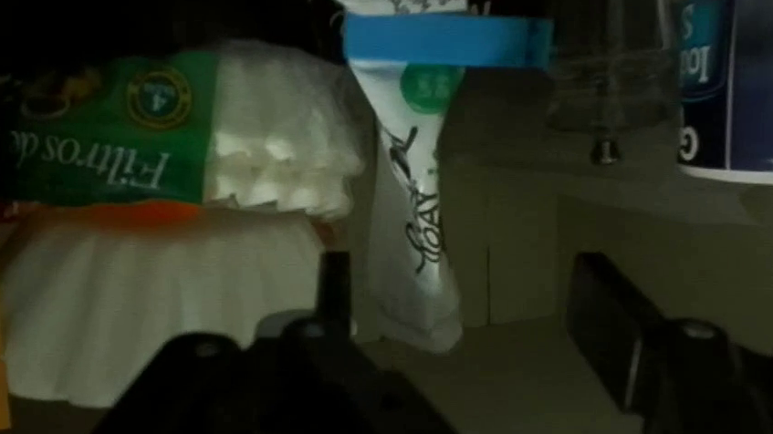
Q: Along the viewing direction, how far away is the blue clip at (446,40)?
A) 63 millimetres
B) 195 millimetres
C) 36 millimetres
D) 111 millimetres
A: B)
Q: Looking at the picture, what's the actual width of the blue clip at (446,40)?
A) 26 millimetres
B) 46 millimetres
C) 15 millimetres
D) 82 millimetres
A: C)
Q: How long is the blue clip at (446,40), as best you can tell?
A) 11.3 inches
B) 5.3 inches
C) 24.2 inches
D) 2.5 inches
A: D)
